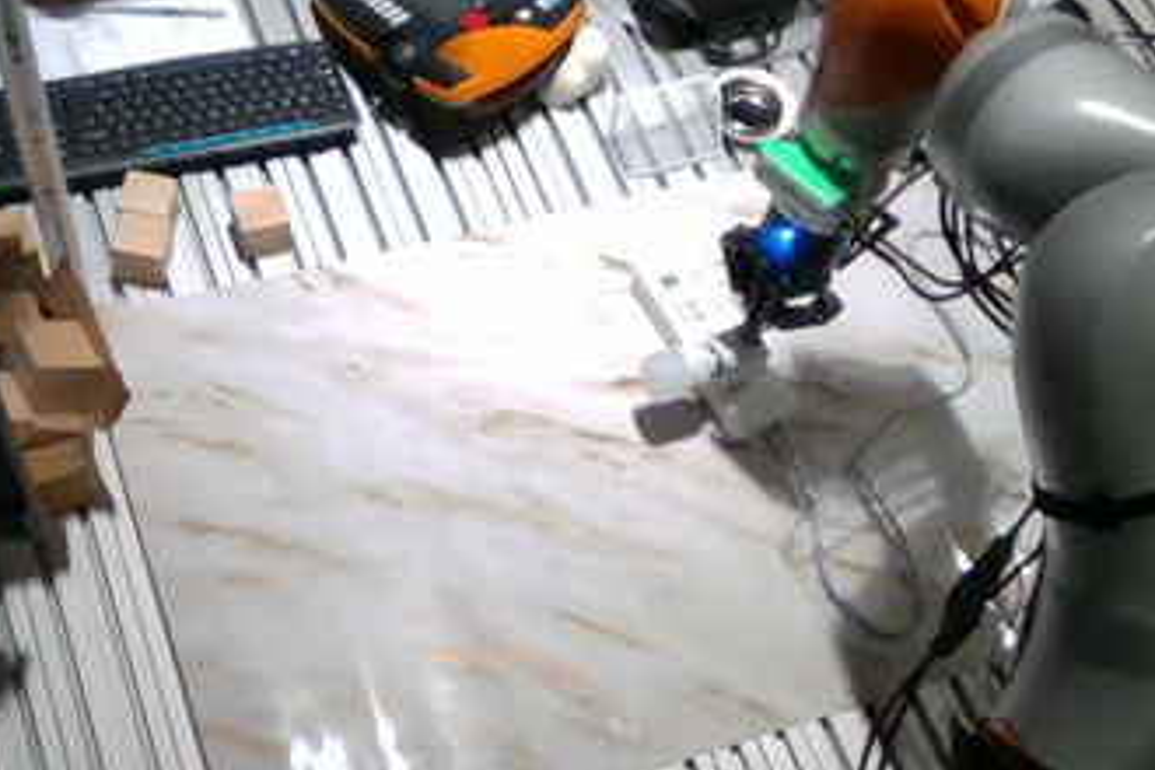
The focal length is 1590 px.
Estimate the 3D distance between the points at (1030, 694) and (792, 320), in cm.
54.1
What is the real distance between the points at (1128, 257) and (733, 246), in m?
0.62
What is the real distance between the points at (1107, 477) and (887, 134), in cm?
44.1
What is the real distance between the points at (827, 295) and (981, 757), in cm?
52.9
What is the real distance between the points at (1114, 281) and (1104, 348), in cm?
3.5
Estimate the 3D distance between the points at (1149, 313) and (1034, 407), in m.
0.09
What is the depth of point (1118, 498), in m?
0.87
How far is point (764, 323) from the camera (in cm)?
144.9
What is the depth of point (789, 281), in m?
1.39
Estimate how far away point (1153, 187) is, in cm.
85.8
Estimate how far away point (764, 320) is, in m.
1.44
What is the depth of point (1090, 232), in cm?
84.4
